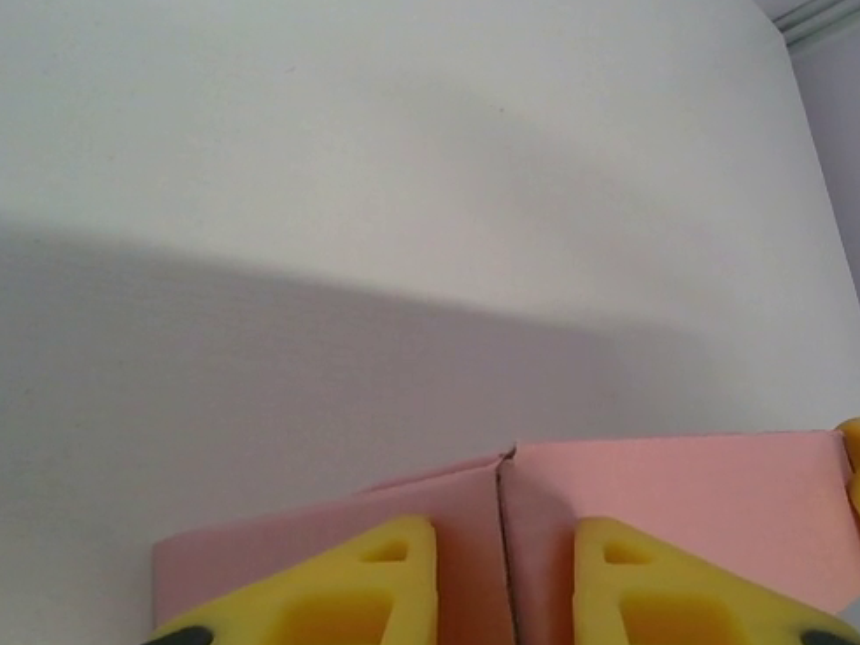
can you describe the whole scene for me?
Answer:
two yellow gripper fingers reach in from the bottom of the view, over a pink box-like object with a visible edge down the middle. it sits on a plain white surface with a broad soft shadow across it. something yellowish is just poking in at the right edge.
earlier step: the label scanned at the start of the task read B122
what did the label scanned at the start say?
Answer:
it read B122
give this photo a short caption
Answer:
yellow gripper at a pink box
Where is the spot @ [687, 496] left-right relative to the gripper fingers, and how far? Reply in plain English.
Answer:
About 2.8 cm to the right, I think.
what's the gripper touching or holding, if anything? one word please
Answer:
box
How far should the end effector advance along its axis to be level with the spot @ [687, 496]? Reply in plain English.
Answer:
That'd be 2.2 cm.
